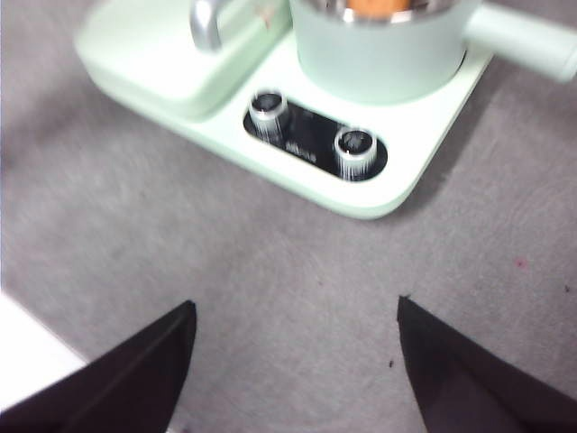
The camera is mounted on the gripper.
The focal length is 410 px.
**Question:** Are the gripper fingertips closer than 5 inches to the pot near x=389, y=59?
**Answer:** no

